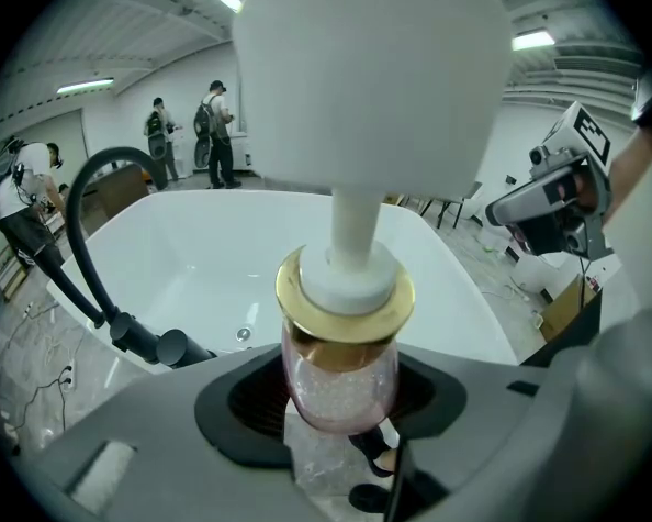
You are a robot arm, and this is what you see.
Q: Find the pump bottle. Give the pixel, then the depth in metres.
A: (x=340, y=367), 0.067 metres
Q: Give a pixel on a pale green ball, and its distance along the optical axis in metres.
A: Not in frame.
